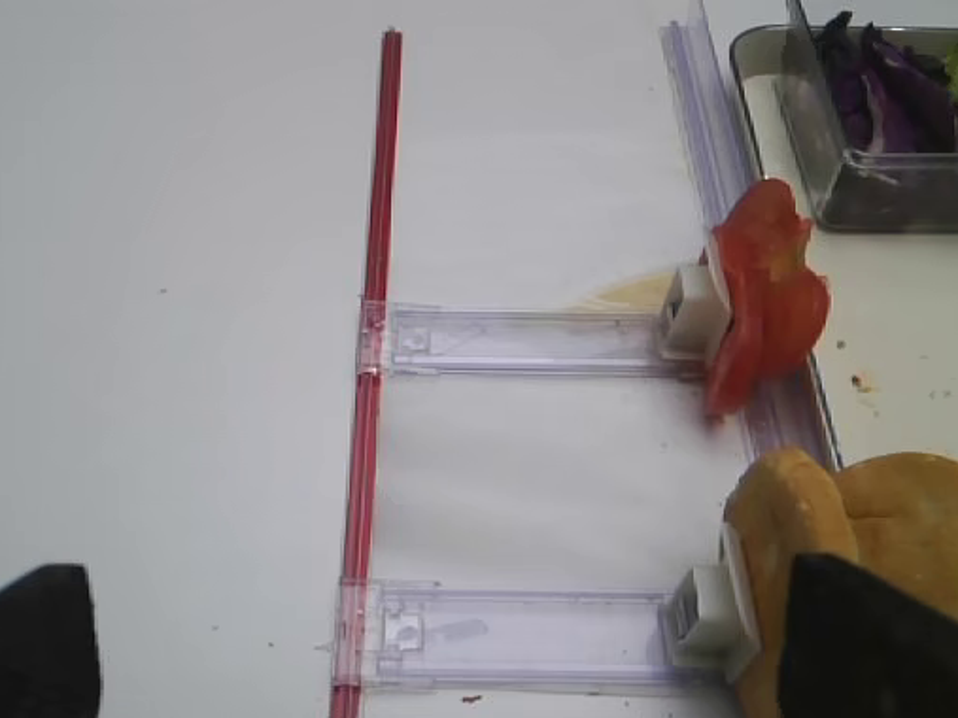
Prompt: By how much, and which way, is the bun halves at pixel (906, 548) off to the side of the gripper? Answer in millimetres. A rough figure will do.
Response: right: 147

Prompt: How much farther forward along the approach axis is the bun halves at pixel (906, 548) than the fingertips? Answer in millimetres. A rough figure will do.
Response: 150

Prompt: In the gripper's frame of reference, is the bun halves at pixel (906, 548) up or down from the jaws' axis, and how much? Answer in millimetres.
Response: down: 76

